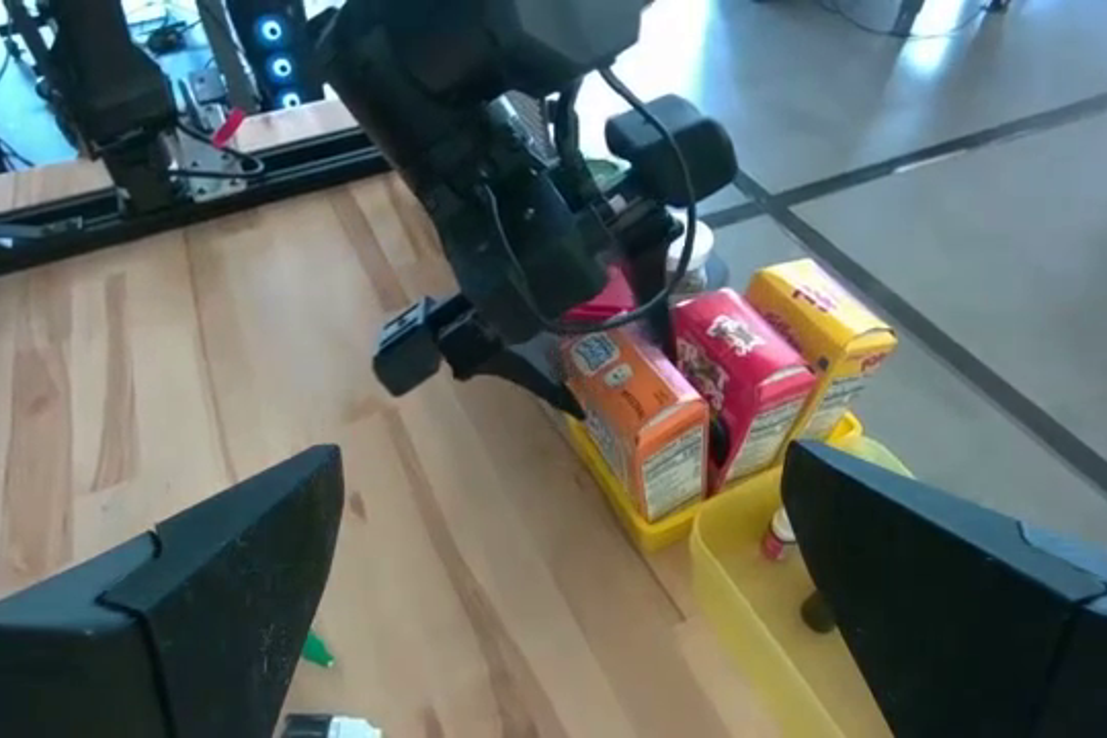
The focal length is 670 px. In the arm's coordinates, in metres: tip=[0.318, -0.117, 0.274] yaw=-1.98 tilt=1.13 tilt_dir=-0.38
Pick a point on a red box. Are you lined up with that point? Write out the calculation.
Red box: pixel (741, 365)
Where the gripper would land if lowered vertically: below the image
Offset right in the image ≈ 0.092 m
Offset up in the image ≈ 0.168 m
Image right, in the arm's axes = (cos(yaw), sin(yaw)) = (cos(-1.98), sin(-1.98)) = (-0.398, -0.917)
Image up, in the arm's axes = (-sin(yaw), cos(yaw)) = (0.917, -0.398)
Move = offset right · image right + offset up · image up = 0.092 · (-0.398, -0.917) + 0.168 · (0.917, -0.398) = (0.117, -0.151) m
Goal = tip + move = (0.318, -0.117) + (0.117, -0.151) = (0.435, -0.268) m
Distance to move = √(0.117² + (-0.151)²) = 0.191 m
Lined up (within 0.02 m)? 0.191 ≥ 0.02, so no
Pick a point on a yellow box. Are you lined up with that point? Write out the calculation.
Yellow box: pixel (845, 341)
Where the gripper would land if lowered vertically: below the image
Offset right in the image ≈ 0.146 m
Offset up in the image ≈ 0.180 m
Image right, in the arm's axes = (cos(yaw), sin(yaw)) = (cos(-1.98), sin(-1.98)) = (-0.398, -0.917)
Image up, in the arm's axes = (-sin(yaw), cos(yaw)) = (0.917, -0.398)
Move = offset right · image right + offset up · image up = 0.146 · (-0.398, -0.917) + 0.180 · (0.917, -0.398) = (0.107, -0.206) m
Goal = tip + move = (0.318, -0.117) + (0.107, -0.206) = (0.425, -0.323) m
Distance to move = √(0.107² + (-0.206)²) = 0.232 m
Lined up (within 0.02 m)? 0.232 ≥ 0.02, so no
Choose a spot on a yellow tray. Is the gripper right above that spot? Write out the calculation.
Yellow tray: pixel (659, 534)
Where the gripper would land if lowered vertically: below the image
Offset right in the image ≈ 0.051 m
Offset up in the image ≈ 0.122 m
Image right, in the arm's axes = (cos(yaw), sin(yaw)) = (cos(-1.98), sin(-1.98)) = (-0.398, -0.917)
Image up, in the arm's axes = (-sin(yaw), cos(yaw)) = (0.917, -0.398)
Move = offset right · image right + offset up · image up = 0.051 · (-0.398, -0.917) + 0.122 · (0.917, -0.398) = (0.092, -0.095) m
Goal = tip + move = (0.318, -0.117) + (0.092, -0.095) = (0.410, -0.212) m
Distance to move = √(0.092² + (-0.095)²) = 0.132 m
Lined up (within 0.02 m)? 0.132 ≥ 0.02, so no
